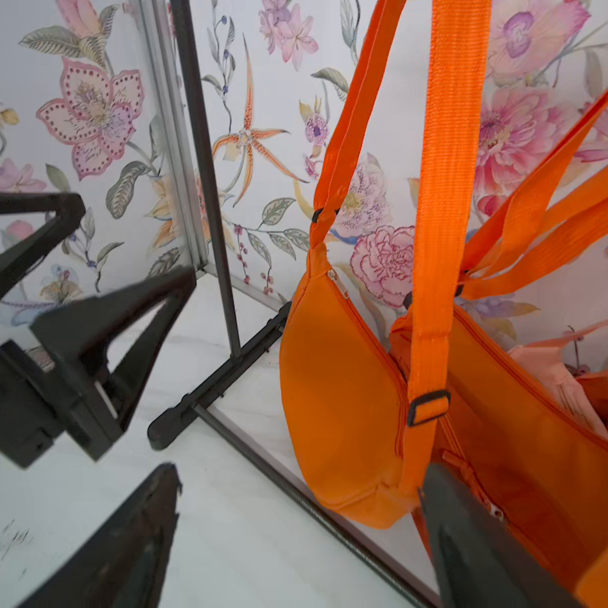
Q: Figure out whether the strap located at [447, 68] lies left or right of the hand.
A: Right.
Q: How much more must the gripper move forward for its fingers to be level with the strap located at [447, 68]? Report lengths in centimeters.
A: 12.1 cm.
